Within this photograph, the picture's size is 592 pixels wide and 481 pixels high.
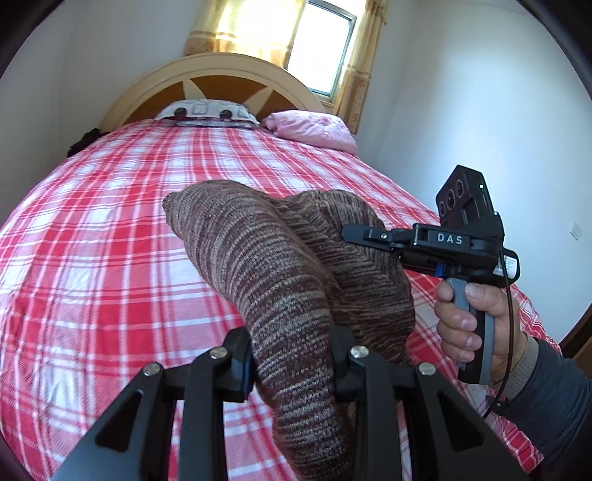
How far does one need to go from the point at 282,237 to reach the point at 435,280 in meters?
0.422

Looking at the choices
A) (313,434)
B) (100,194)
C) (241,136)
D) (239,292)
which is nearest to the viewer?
(313,434)

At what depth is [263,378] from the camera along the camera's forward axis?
75 millimetres

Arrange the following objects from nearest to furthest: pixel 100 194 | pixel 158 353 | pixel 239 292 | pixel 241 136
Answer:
1. pixel 239 292
2. pixel 158 353
3. pixel 100 194
4. pixel 241 136

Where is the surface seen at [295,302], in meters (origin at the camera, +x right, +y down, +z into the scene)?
(0.002, 0.019, 0.085)

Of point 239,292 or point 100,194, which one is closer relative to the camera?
point 239,292

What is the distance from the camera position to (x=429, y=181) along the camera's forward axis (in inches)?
64.21

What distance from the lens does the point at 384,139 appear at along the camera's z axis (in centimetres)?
204.3

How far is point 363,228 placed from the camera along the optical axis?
0.182 metres

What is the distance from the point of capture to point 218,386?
0.210 ft

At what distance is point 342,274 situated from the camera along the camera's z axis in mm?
143

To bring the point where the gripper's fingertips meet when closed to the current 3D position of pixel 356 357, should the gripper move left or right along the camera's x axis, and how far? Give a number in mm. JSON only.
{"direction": "right", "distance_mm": 24}

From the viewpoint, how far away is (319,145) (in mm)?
1278

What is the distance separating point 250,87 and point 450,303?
1.771 meters

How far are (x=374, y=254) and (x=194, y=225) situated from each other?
137 mm

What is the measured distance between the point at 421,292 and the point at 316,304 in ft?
1.138

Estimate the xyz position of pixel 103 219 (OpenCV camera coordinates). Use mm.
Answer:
(-350, -62, 316)

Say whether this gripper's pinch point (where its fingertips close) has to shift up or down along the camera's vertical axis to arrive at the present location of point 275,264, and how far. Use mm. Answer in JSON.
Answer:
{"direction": "up", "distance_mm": 30}

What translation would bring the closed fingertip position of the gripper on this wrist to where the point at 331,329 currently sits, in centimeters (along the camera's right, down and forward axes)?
(1.7, -0.4, -4.3)

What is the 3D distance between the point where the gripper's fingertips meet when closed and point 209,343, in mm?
131

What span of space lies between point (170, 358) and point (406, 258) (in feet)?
0.865

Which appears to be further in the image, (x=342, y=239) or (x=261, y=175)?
(x=261, y=175)

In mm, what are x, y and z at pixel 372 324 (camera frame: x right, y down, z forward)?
(52, 45, 130)

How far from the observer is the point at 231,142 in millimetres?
910

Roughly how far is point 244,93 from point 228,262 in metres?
1.742

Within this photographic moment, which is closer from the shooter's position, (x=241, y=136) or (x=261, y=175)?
(x=261, y=175)

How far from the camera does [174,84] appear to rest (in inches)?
43.94
